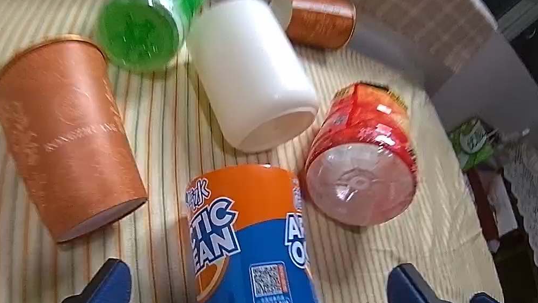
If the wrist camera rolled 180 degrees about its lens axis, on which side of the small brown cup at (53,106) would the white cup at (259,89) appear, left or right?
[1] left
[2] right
1
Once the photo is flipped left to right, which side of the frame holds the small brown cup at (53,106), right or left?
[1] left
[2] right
2
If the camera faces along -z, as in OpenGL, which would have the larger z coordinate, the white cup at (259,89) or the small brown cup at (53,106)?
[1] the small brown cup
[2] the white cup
1
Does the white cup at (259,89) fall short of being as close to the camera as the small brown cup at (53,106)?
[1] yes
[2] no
1
